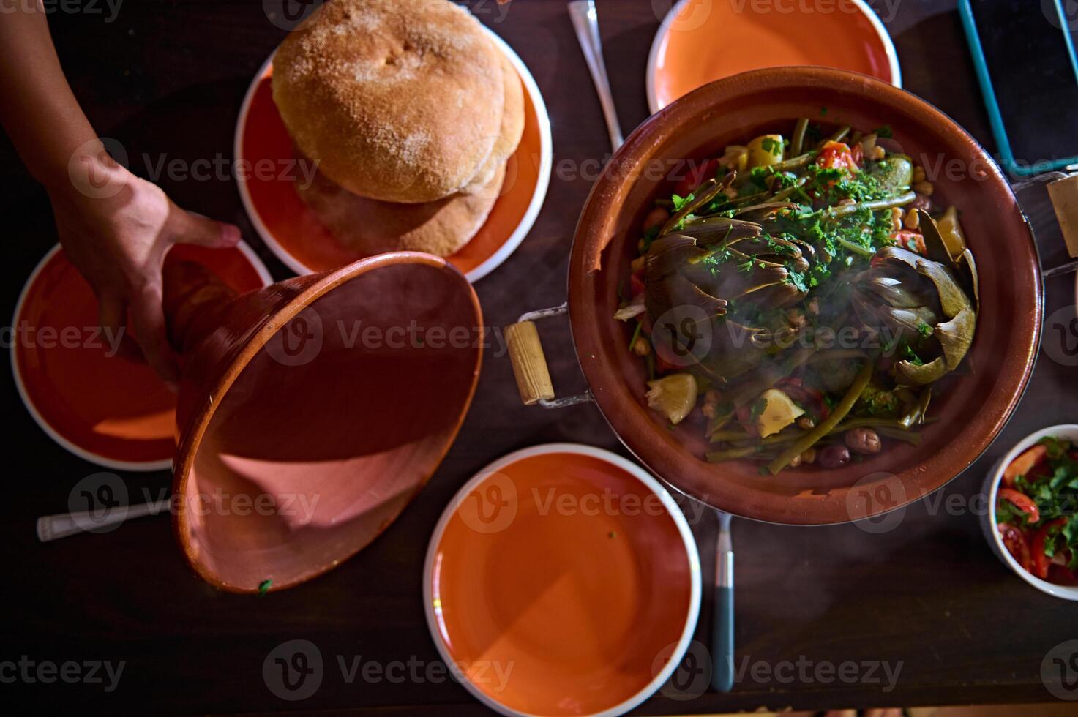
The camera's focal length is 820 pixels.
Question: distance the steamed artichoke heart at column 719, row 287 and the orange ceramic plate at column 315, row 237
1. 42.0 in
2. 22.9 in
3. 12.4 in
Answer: 3. 12.4 in

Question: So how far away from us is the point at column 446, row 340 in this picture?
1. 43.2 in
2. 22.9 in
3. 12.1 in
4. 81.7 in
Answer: 2. 22.9 in

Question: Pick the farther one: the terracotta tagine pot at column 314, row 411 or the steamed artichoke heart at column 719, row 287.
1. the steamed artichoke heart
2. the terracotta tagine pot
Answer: 2. the terracotta tagine pot

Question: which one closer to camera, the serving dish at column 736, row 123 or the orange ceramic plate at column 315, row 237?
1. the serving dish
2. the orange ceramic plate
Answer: 1. the serving dish

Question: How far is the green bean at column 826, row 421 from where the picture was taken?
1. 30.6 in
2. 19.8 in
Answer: 2. 19.8 in

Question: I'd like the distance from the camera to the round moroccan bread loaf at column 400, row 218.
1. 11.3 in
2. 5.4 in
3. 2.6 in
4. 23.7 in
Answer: 4. 23.7 in

